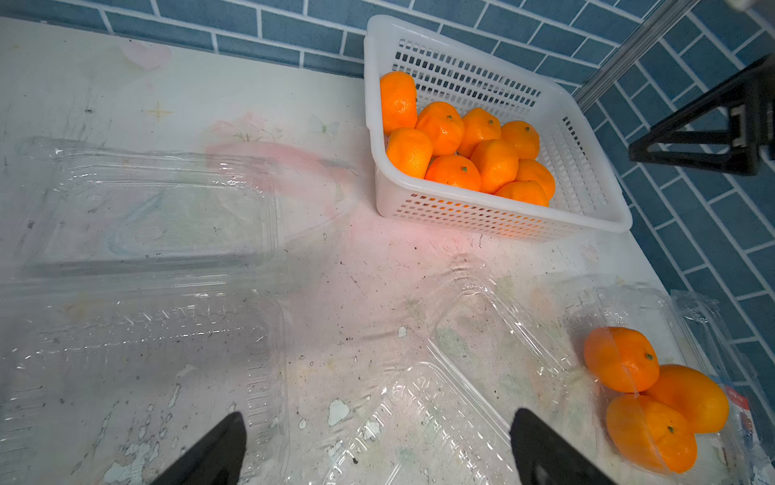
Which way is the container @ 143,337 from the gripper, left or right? Left
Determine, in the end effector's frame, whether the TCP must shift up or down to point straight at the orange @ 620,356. Down
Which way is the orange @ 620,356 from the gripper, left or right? Right
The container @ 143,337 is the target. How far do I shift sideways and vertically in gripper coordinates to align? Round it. 20 centimeters left; 7 centimeters down
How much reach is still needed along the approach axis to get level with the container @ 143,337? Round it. 11 centimeters
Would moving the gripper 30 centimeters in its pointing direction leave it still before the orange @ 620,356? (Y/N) N
